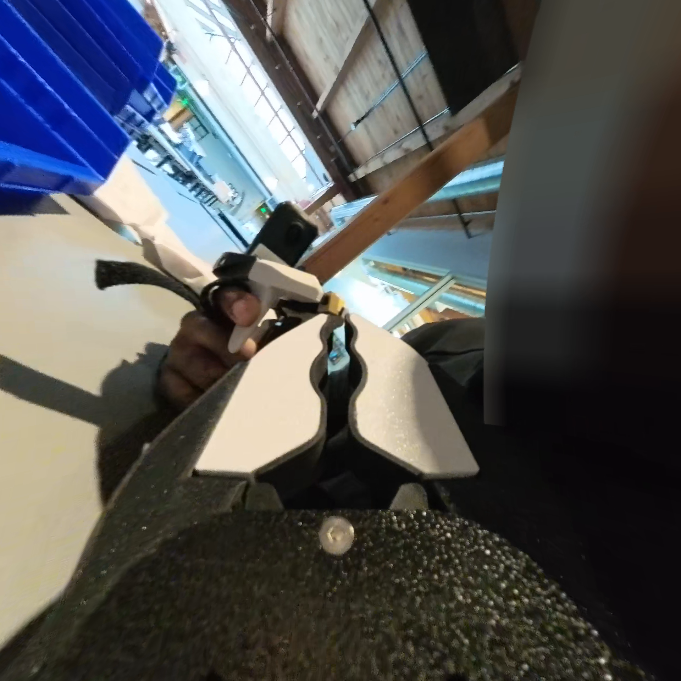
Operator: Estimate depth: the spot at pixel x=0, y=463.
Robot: 11.8 centimetres.
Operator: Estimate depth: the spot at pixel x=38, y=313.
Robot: 18.5 centimetres.
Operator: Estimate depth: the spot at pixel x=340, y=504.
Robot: 23.8 centimetres.
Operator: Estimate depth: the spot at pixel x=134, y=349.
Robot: 24.2 centimetres.
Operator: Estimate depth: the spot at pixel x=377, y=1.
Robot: 266.1 centimetres.
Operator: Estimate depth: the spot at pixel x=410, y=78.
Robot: 323.3 centimetres.
